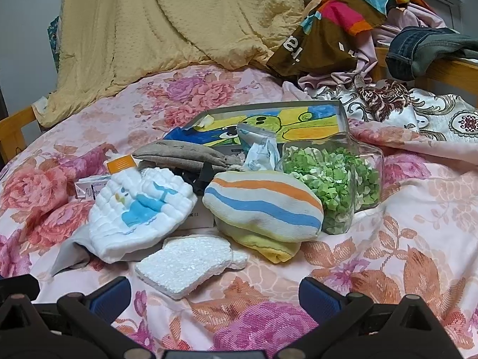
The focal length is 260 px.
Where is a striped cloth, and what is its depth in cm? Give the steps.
Position in the image: (273, 205)
Edges: (209, 184), (322, 220)
Apparent size = √((322 - 209)² + (220 - 184)²) = 119 px
True size ≈ 11.5 cm
Depth = focal length × true size / apparent size = 260 × 11.5 / 119 = 25.1 cm
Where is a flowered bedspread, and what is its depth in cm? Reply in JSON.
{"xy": [427, 242], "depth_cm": 19.5}
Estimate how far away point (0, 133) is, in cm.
55.6
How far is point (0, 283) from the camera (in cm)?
12.2
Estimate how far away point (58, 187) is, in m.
0.386
